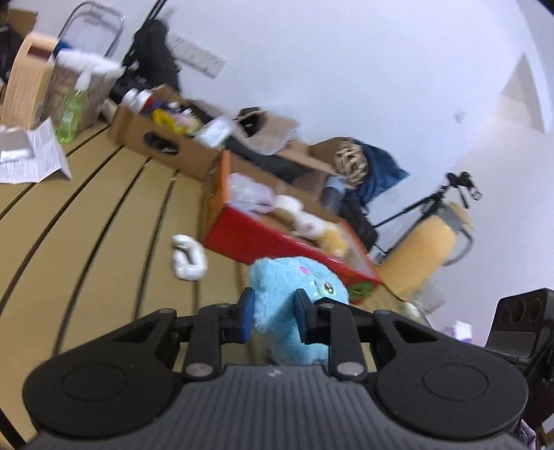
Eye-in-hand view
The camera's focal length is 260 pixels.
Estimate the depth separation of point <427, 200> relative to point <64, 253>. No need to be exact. 909 mm
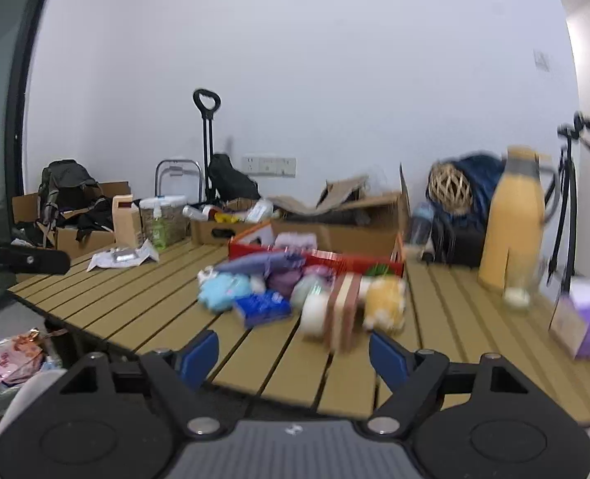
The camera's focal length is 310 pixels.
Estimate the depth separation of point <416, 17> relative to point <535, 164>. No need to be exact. 530 mm
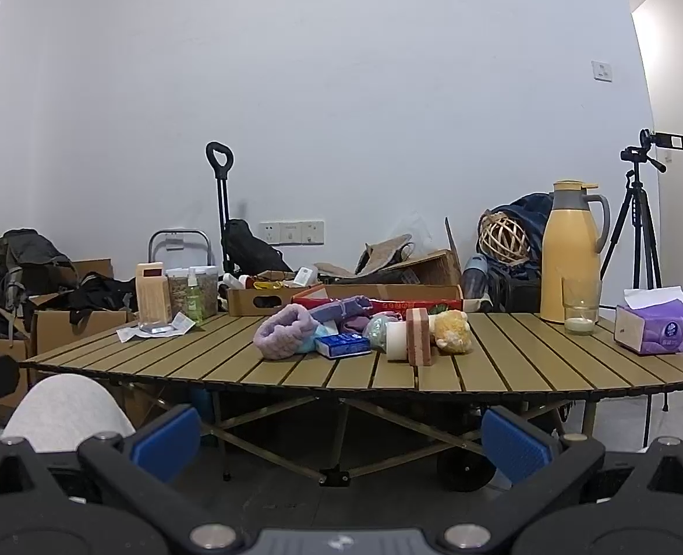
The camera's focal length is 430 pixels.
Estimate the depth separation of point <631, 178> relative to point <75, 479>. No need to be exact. 1094 mm
